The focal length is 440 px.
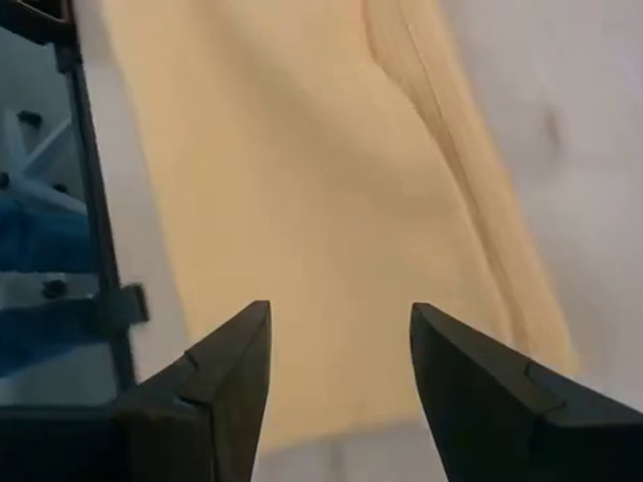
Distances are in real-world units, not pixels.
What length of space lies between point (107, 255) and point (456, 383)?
262mm

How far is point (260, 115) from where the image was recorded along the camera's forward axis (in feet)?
0.80

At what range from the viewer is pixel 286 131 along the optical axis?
0.24 m

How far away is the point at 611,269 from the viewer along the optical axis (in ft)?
0.60

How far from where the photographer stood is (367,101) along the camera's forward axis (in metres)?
0.22

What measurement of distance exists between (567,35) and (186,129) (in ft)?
0.66

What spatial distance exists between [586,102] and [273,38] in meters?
0.16

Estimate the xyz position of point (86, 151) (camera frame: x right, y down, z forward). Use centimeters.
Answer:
(-16.3, -6.2, 29.3)

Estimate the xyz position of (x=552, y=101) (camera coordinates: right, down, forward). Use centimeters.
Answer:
(9.9, -6.0, 19.0)

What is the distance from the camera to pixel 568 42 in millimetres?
189

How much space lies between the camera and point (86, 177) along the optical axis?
293 millimetres

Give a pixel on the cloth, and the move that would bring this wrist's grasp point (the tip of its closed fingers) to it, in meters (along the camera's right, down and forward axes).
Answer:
(338, 323), offset (0.003, 0.023, 0.115)

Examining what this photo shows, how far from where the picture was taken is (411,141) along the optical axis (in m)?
0.21

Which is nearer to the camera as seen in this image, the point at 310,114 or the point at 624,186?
the point at 624,186

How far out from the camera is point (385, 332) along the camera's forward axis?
0.706ft

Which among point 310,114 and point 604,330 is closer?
point 604,330

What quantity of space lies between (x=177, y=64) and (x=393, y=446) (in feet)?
0.82
